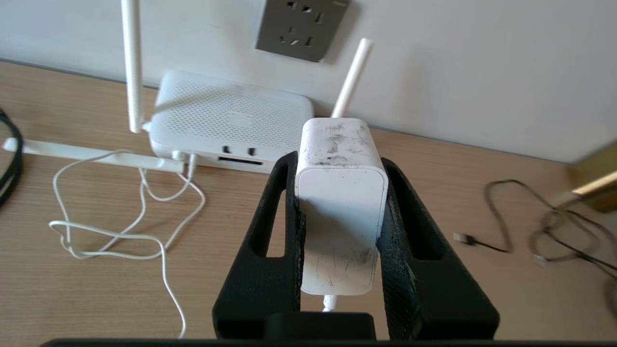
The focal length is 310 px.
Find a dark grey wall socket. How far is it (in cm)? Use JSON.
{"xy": [301, 23], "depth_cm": 33.8}
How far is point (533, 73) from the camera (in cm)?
44.9
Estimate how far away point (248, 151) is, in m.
0.38
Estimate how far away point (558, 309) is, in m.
0.48
